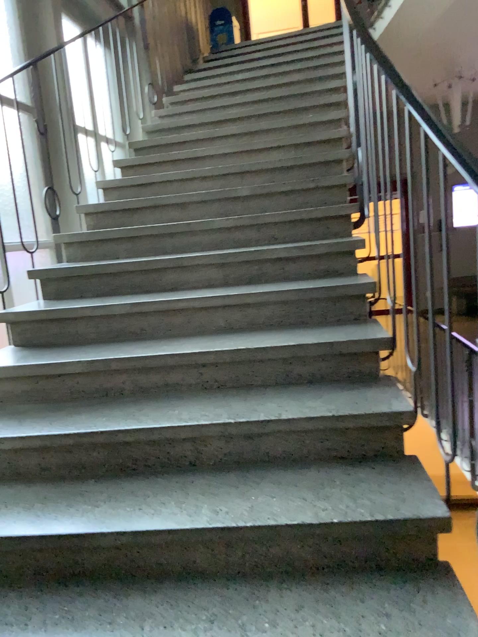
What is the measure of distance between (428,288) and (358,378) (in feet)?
1.86

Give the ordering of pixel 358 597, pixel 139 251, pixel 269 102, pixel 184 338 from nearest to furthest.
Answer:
pixel 358 597 < pixel 184 338 < pixel 139 251 < pixel 269 102

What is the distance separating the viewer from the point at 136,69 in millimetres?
4301

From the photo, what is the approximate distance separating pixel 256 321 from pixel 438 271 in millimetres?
981

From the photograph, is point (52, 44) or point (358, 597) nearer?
point (358, 597)

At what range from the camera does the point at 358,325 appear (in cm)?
200

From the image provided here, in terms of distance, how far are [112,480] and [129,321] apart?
0.77m

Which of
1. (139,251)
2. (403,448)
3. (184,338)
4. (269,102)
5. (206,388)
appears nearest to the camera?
(403,448)

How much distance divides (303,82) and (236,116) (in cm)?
74

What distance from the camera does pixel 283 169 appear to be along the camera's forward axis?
3201 millimetres

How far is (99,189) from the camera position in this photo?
11.4 ft

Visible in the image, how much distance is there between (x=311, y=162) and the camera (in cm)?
324

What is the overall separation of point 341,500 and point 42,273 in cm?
184

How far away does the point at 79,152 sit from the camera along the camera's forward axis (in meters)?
3.67

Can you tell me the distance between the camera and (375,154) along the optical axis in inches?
77.7

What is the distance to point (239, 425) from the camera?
1601mm

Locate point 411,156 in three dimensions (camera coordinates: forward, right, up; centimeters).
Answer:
(149, 49, 44)

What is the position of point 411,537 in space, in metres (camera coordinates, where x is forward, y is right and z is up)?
(1.31, 0.43, -0.56)

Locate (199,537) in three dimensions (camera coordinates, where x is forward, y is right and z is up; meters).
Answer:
(1.37, -0.10, -0.59)

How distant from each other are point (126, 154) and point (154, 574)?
3.18 metres

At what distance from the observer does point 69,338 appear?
2240mm

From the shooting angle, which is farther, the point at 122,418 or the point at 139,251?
the point at 139,251

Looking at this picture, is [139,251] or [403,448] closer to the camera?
[403,448]
